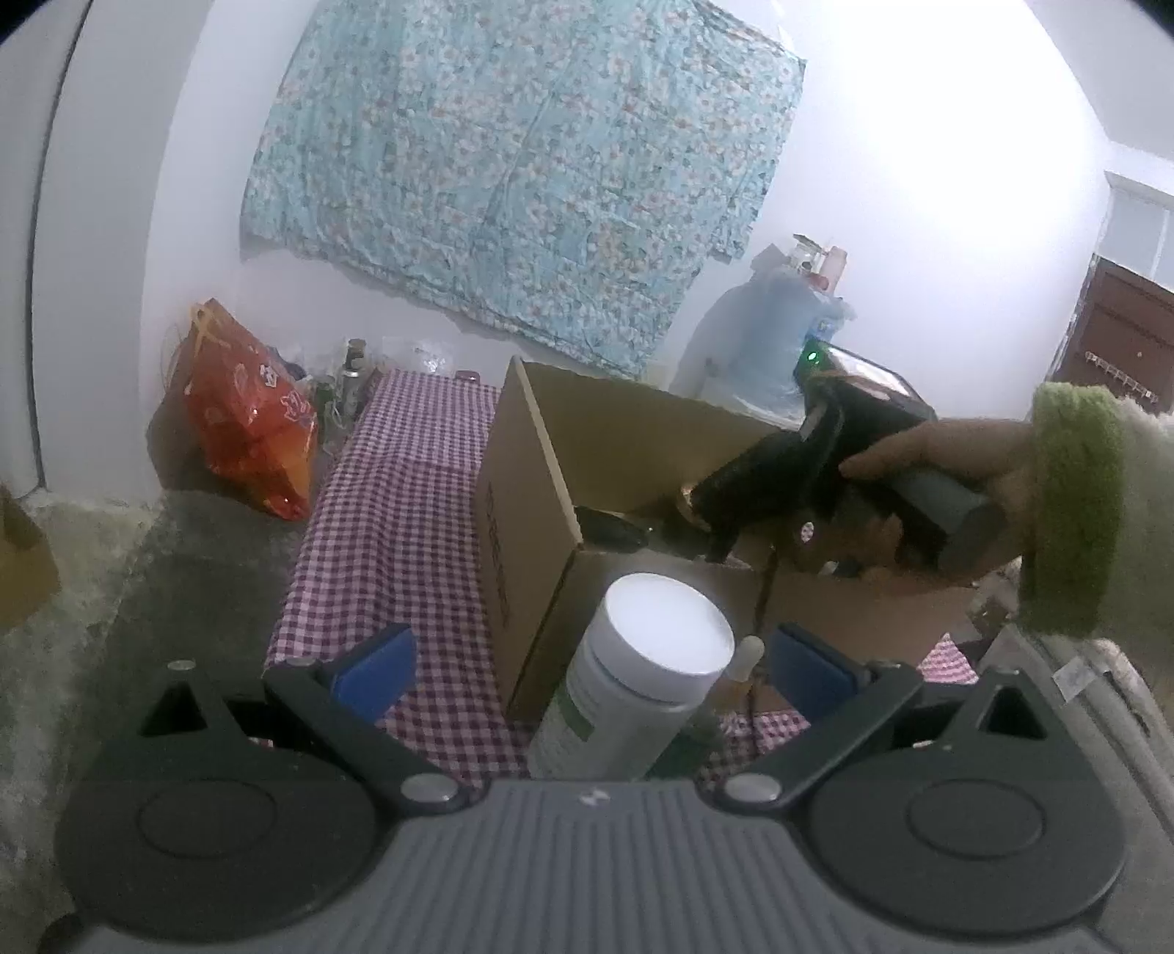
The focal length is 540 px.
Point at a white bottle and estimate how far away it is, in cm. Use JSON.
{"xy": [654, 647], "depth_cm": 16.8}
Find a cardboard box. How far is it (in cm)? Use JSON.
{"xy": [572, 439], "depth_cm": 42.0}
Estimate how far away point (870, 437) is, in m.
0.271
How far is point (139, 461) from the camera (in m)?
0.778
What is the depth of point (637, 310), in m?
1.532
